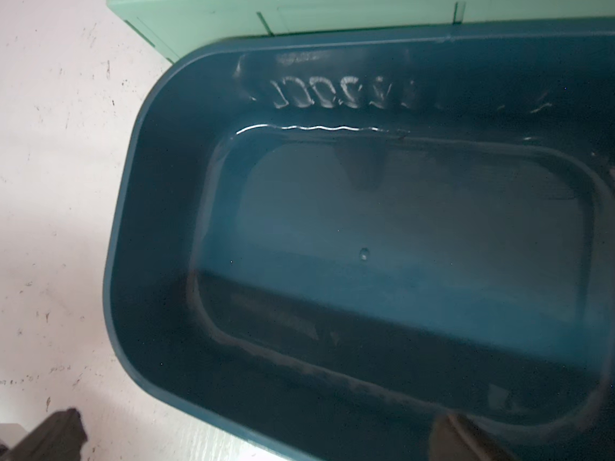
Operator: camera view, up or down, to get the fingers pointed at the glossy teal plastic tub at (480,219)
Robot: up
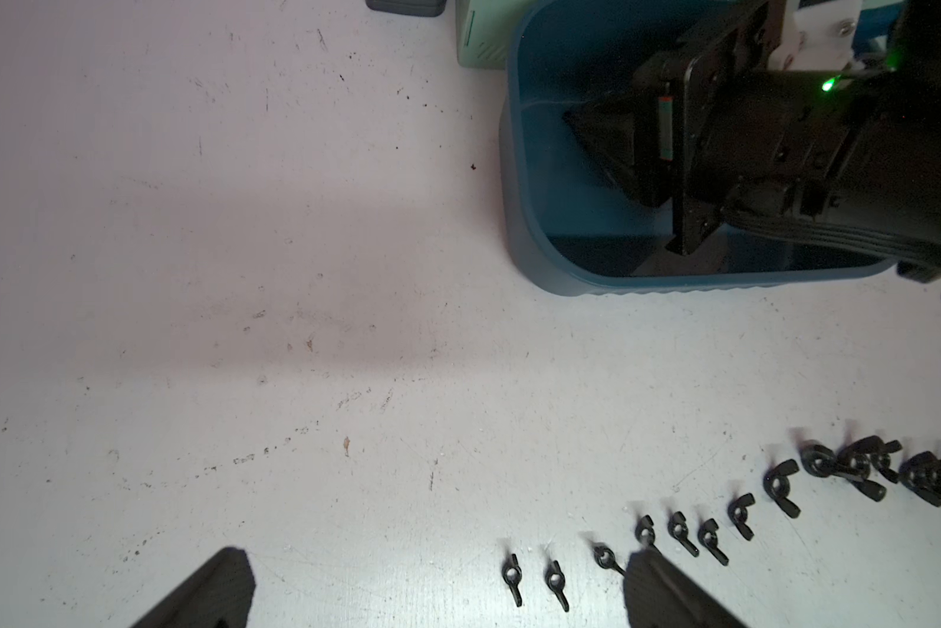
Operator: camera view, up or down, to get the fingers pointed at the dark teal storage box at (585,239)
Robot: up
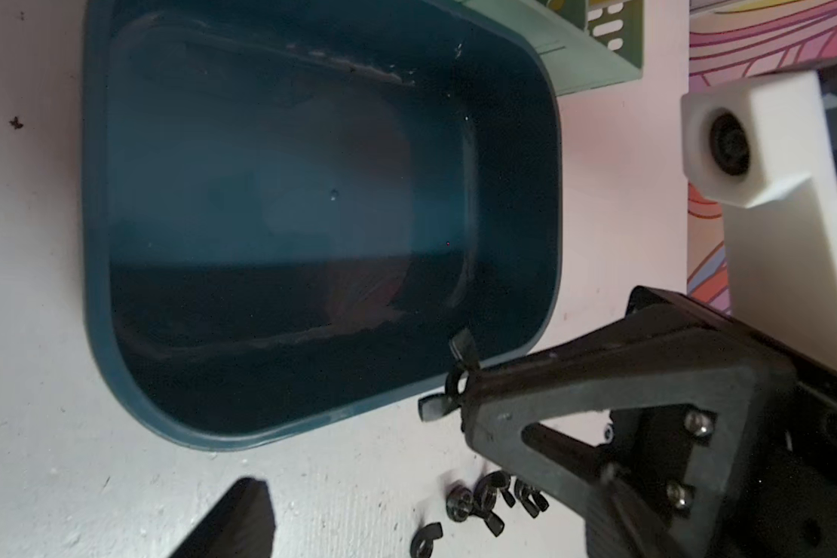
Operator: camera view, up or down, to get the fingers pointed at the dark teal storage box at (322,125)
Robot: up
